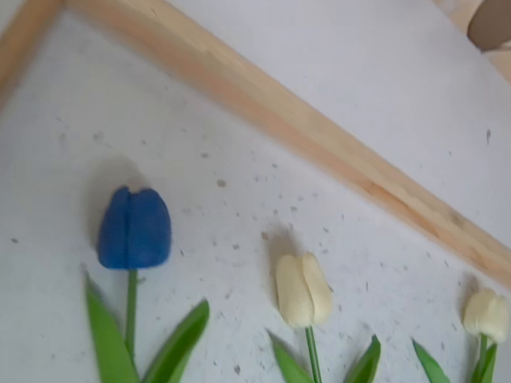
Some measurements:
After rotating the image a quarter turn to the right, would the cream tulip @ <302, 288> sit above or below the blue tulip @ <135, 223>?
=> Below.
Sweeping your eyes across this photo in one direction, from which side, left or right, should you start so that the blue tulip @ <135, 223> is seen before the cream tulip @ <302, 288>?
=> Left.
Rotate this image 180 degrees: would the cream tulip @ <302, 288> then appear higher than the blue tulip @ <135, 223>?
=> Yes.
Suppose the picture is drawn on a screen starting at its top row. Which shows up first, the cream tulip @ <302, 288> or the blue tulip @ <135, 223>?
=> The blue tulip.
